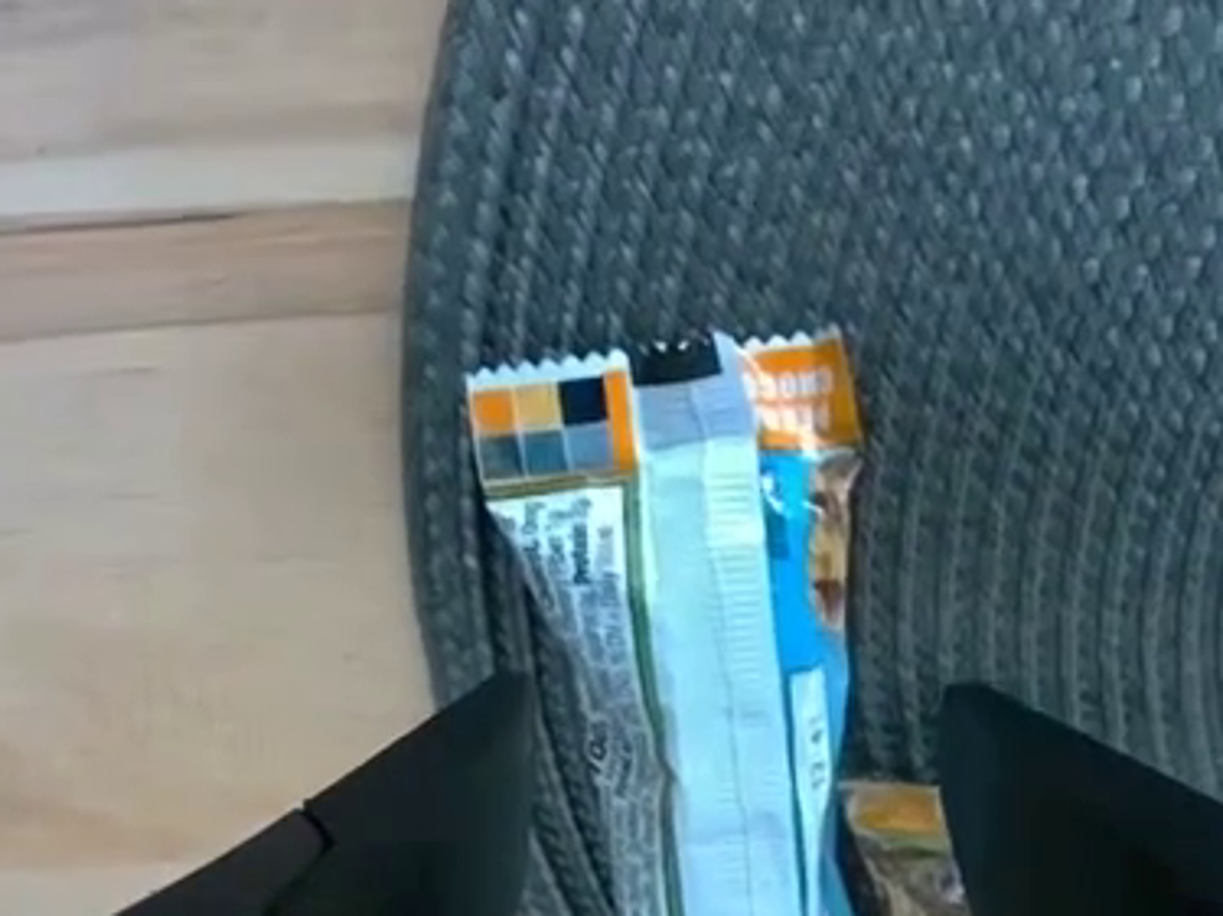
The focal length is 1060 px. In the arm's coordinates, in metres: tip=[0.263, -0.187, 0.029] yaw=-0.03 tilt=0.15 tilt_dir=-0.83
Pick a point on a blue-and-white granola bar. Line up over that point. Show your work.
Blue-and-white granola bar: at (732, 738)
Spot straight below the gripper: (741, 683)
Gap right in the picture ≈ -0.001 m
Gap up in the picture ≈ -0.008 m
Picture right, in the arm's axes = (cos(yaw), sin(yaw)) = (cos(-0.03), sin(-0.03)) = (1.000, -0.030)
Picture up, in the arm's axes = (-sin(yaw), cos(yaw)) = (0.030, 1.000)
Move = gap right × picture right + gap up × picture up = -0.001 × (1.000, -0.030) + (-0.008) × (0.030, 1.000) = (-0.001, -0.008) m
Target = tip + move = (0.263, -0.187) + (-0.001, -0.008) = (0.262, -0.195) m
Distance to move = √((-0.001)² + (-0.008)²) = 0.008 m
Lined up to begin with (within 0.02 m)? 0.008 < 0.02, so yes
